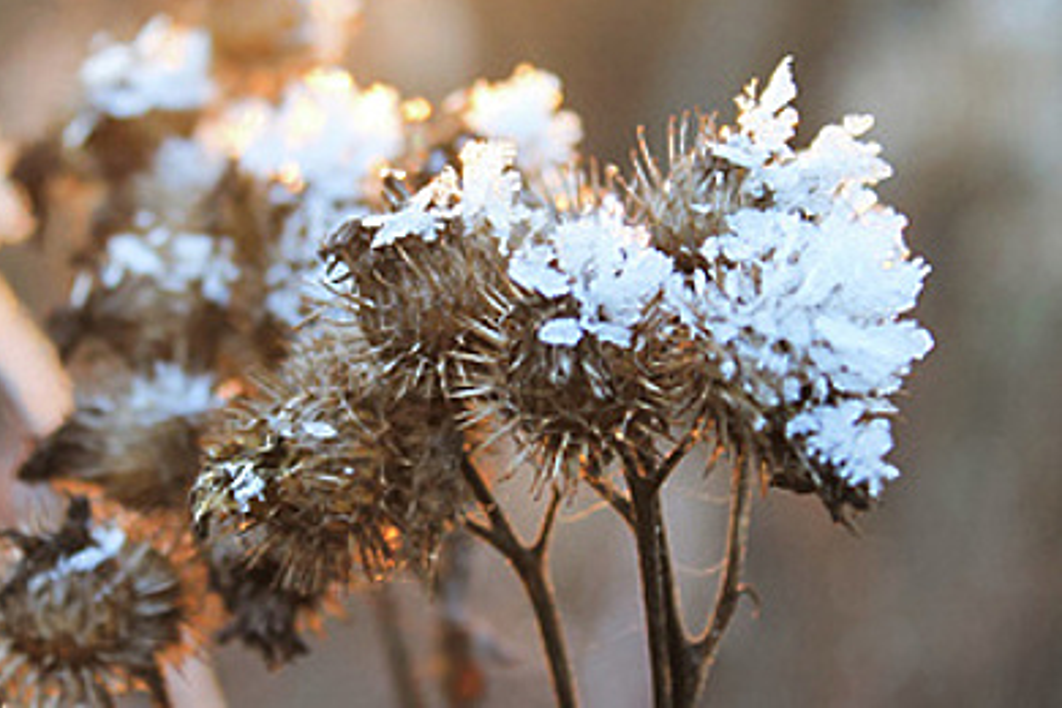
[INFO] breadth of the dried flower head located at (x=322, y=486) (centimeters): 2.8
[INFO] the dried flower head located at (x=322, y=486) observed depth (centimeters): 23.4
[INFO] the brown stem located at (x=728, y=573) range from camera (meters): 0.242
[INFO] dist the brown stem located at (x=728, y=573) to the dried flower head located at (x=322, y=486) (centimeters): 4.6
